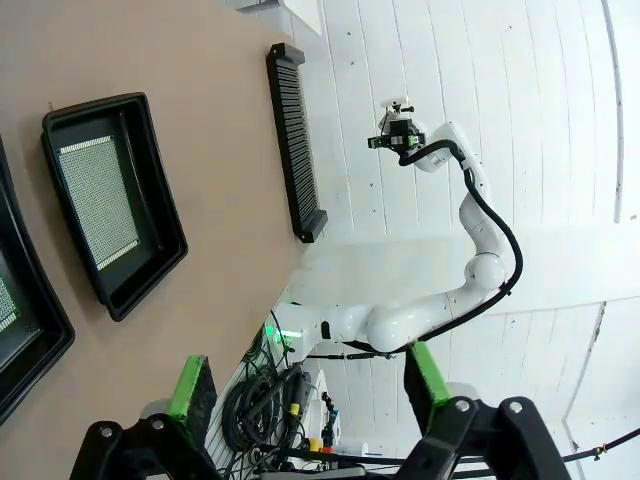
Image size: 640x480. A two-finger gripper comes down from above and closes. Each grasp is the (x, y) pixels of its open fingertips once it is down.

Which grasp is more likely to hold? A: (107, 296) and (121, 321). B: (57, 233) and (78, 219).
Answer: B

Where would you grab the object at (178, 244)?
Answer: [[94, 78], [110, 136]]

